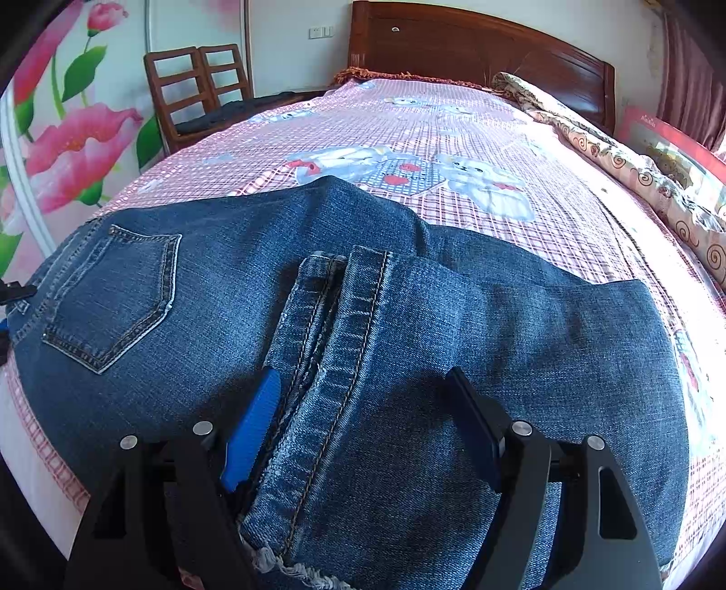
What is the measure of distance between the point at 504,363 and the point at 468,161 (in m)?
0.307

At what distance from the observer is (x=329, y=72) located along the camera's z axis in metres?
1.358

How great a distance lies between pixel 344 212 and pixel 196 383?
0.123 meters

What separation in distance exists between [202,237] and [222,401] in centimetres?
9.9

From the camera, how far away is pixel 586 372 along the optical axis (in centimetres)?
9.8

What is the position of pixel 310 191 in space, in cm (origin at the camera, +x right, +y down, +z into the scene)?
(-3.5, -7.4, 17.3)

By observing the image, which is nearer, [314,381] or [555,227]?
[314,381]

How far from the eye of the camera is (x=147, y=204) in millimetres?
243

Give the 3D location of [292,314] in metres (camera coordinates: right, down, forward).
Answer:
(-0.031, 0.005, 0.121)

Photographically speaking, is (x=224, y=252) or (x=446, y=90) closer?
(x=224, y=252)

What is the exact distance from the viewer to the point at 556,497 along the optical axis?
6.8cm

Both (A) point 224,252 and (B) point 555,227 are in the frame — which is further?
(B) point 555,227

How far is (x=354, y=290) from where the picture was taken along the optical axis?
12.2cm

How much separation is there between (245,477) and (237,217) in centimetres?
14.8

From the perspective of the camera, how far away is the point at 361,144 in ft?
1.121

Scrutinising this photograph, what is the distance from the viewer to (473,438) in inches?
2.98

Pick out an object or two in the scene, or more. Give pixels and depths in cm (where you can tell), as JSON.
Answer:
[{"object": "hems", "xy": [336, 317], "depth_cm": 11.7}, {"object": "jeans", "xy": [363, 344], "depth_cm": 11.1}, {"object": "back pocket", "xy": [112, 298]}]

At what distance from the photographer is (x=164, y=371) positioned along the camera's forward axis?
9.7 centimetres
